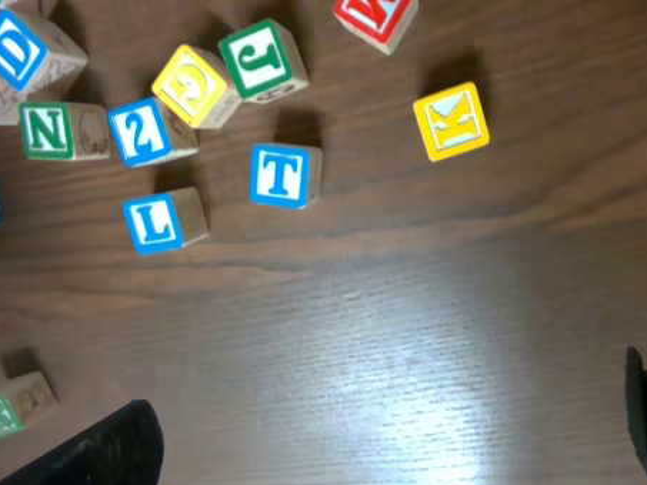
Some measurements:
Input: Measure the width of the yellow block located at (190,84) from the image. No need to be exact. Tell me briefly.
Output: Close to 3 centimeters.
